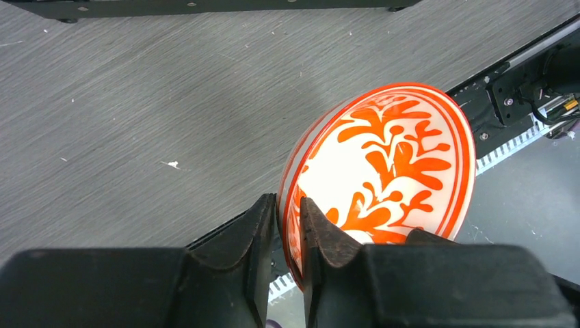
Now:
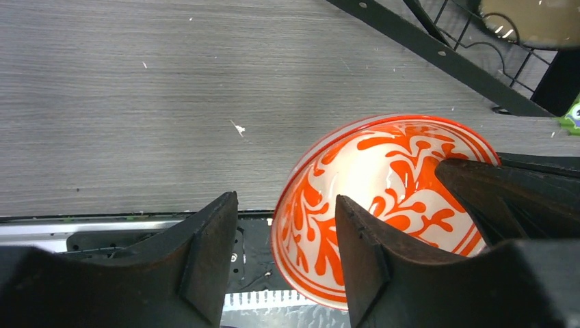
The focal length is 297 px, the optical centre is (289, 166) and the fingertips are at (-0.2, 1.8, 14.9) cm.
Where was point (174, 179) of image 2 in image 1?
[148, 233]
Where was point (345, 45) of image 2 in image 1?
[215, 39]
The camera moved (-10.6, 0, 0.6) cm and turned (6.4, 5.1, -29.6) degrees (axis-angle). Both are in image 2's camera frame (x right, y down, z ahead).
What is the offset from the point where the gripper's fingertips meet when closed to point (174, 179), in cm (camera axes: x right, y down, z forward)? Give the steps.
Match in image 1: (148, 233)
Lens distortion: small
Without the rotation = (148, 233) rotated by (-6.4, -5.1, 29.6) degrees = (87, 180)
Disparity in x = 87 - 174 = -87 px
Pixels from centre = 87 - 289 = -202 px
Depth = (focal length * move right - pixels from centre * move ahead) / disparity = (297 * (-10.6) - (-202) * 0.6) / (-87) = (-3148.2 - (-121.2)) / (-87) = -3027 / (-87) = 34.8 cm
Right of the camera = (x - centre x) * depth / focal length = (174 - 289) * 34.8 / 297 = -13.5 cm
Down from the camera = (y - centre y) * depth / focal length = (179 - 166) * 34.8 / 297 = 1.5 cm
Offset = (right, down, depth) - fingertips = (-13.5, 1.5, 34.8) - (-0.2, 1.8, 14.9) = (-13.3, -0.3, 19.9) cm
Between the fingers? no
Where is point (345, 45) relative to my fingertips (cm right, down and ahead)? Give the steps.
Match in image 1: (215, 39)
Lens distortion: small
Without the rotation = (215, 39) rotated by (-6.4, -5.1, 29.6) degrees = (254, 48)
Disparity in x = 254 - 345 = -91 px
Pixels from centre = 254 - 289 = -35 px
Depth = (focal length * move right - pixels from centre * move ahead) / disparity = (297 * (-10.6) - (-35) * 0.6) / (-91) = (-3148.2 - (-21)) / (-91) = -3127.2 / (-91) = 34.4 cm
Right of the camera = (x - centre x) * depth / focal length = (345 - 289) * 34.4 / 297 = 6.5 cm
Down from the camera = (y - centre y) * depth / focal length = (45 - 166) * 34.4 / 297 = -14.0 cm
Offset = (right, down, depth) - fingertips = (6.5, -14.0, 34.4) - (-0.2, 1.8, 14.9) = (6.7, -15.8, 19.5) cm
Between the fingers? no
